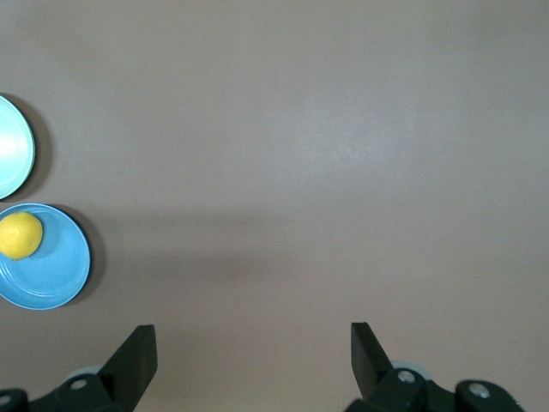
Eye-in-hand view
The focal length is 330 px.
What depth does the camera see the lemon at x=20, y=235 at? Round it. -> Roughly 0.56m
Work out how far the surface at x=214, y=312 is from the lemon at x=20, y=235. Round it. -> Roughly 0.36m
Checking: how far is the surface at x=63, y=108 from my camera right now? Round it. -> Roughly 0.59m
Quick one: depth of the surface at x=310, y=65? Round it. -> Roughly 0.57m
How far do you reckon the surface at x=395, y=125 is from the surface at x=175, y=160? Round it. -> Roughly 0.40m
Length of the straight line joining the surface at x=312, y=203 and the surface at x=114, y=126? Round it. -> Roughly 0.38m
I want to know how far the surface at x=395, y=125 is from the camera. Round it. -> Roughly 0.58m
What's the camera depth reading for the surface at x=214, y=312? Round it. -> Roughly 0.62m
